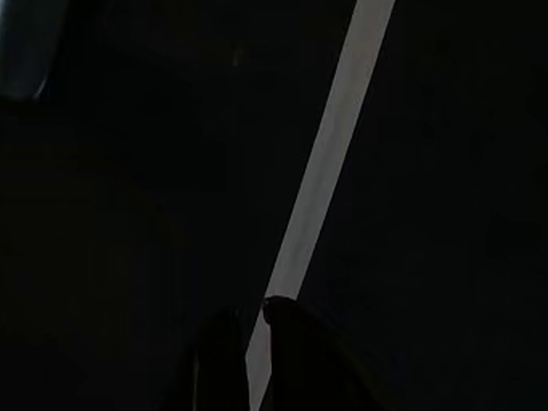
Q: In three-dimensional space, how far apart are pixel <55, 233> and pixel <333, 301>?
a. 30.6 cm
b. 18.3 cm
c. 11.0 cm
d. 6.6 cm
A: a
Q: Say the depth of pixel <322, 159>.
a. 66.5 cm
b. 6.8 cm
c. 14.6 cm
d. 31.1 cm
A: a
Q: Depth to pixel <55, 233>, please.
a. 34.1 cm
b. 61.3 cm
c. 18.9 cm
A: b
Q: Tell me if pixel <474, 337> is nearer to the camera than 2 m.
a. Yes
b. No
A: a
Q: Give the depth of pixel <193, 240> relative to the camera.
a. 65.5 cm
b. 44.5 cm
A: a
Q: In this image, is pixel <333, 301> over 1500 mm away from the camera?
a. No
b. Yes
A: a
